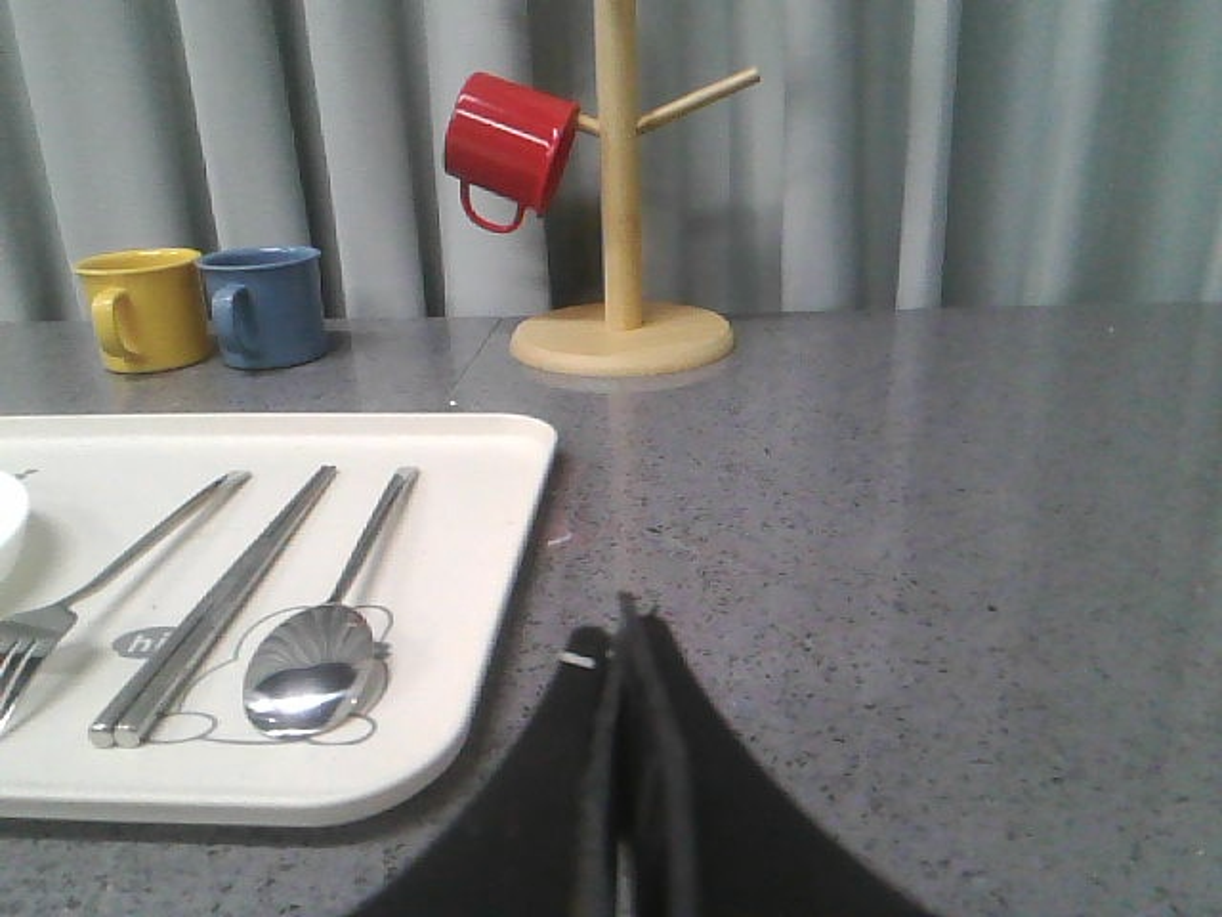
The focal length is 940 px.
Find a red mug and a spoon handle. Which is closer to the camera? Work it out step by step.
Red mug: at (510, 132), depth ≈ 56.3 cm
Spoon handle: at (401, 482), depth ≈ 42.0 cm
Comparison: 42.0 < 56.3
Closer: spoon handle
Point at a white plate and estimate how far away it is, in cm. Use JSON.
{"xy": [107, 476], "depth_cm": 44.0}
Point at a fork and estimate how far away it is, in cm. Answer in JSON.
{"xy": [35, 631], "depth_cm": 29.2}
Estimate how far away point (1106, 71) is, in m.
0.626
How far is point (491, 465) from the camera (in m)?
0.441
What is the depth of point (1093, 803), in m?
0.233
